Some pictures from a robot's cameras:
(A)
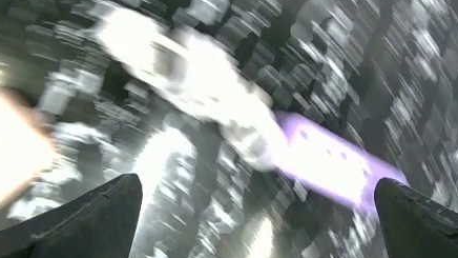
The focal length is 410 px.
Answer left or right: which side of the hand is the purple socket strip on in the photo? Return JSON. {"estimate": "right"}
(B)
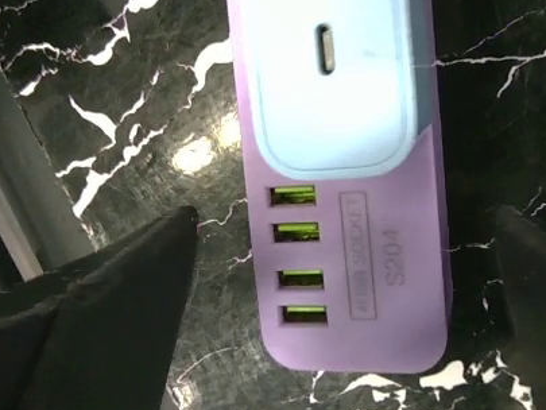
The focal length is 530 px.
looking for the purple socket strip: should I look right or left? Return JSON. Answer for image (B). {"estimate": "right"}
